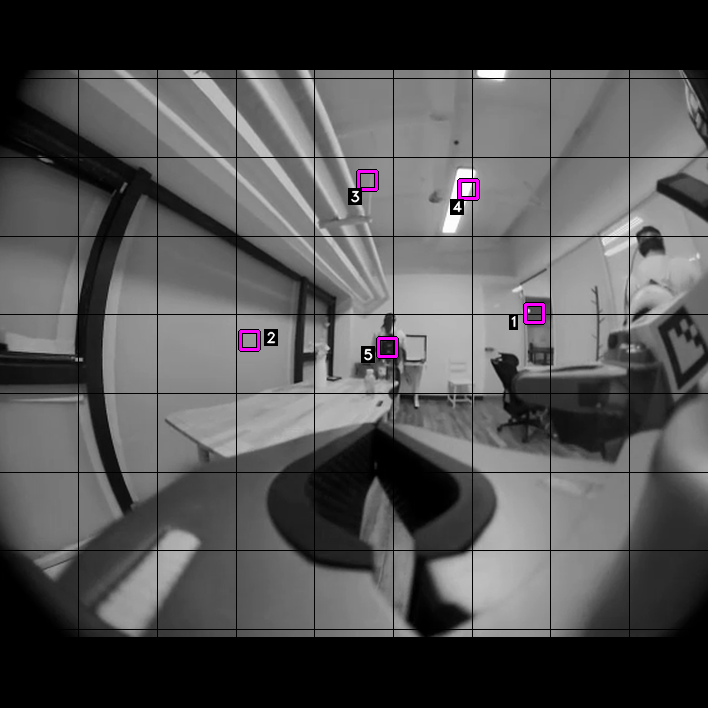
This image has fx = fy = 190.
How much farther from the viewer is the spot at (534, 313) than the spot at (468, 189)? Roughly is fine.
1.3m
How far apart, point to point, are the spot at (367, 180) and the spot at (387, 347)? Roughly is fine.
2.4m
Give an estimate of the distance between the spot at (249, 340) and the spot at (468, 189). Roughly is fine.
2.8m
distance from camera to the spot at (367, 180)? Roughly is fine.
2.0m
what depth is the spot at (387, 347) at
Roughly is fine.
2.5m
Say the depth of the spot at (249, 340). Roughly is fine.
1.4m
